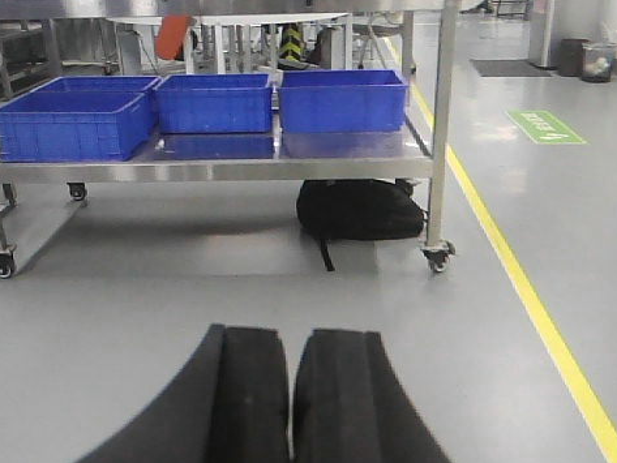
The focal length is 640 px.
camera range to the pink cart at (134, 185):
no pink cart visible
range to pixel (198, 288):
2.07 metres
